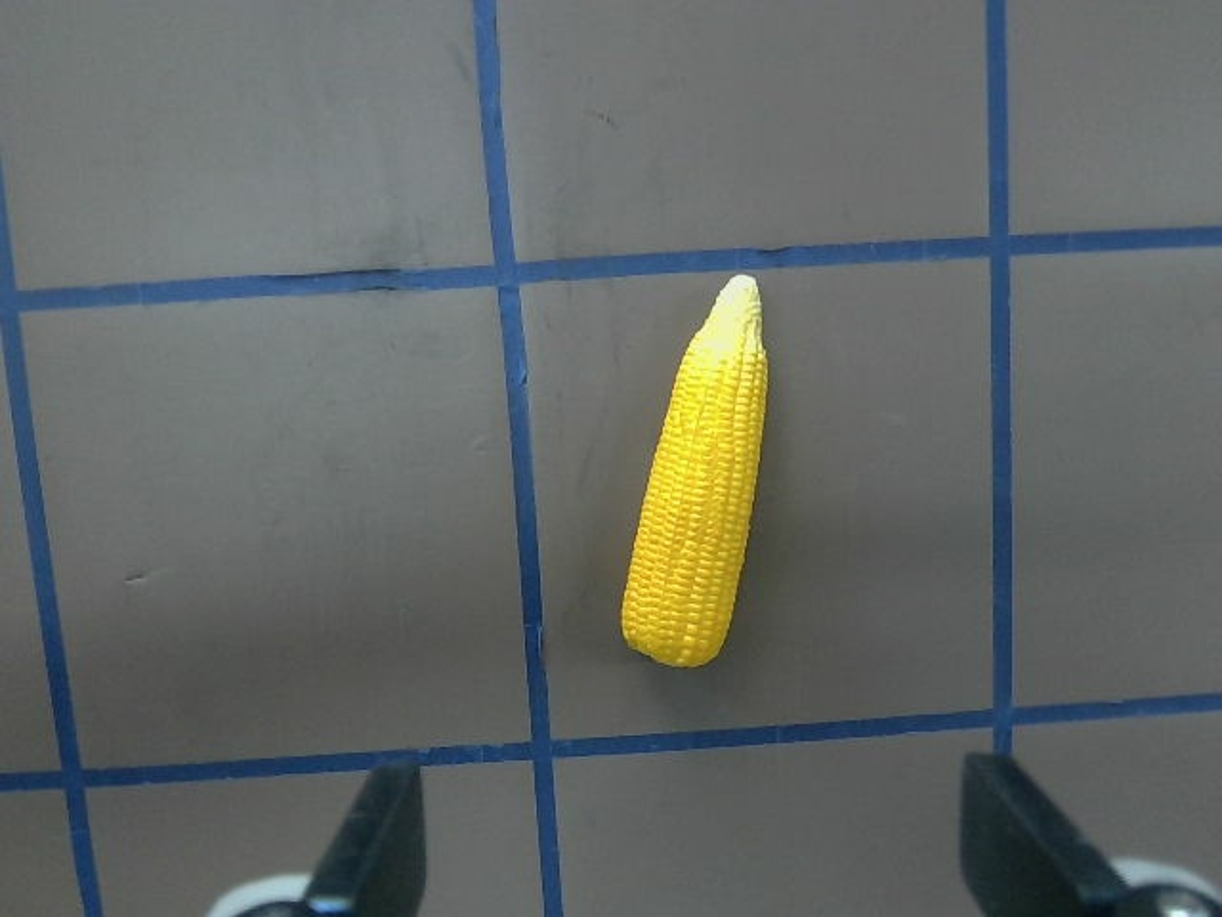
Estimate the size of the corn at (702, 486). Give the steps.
Physical span ≈ 18.0 cm
Edge pixels: (665, 664), (746, 277)
Apparent span = sqrt((746 - 665)^2 + (664 - 277)^2) = 395 px
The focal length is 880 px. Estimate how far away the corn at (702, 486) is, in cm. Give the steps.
Depth = focal length * physical span / apparent span = 880 * 18.0 / 395 = 40.1 cm
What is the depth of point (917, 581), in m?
0.45
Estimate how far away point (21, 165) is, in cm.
40.9
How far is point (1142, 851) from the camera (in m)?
0.46
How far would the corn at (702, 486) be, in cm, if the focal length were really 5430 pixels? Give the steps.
Depth = focal length * physical span / apparent span = 5430 * 18.0 / 395 = 247.4 cm
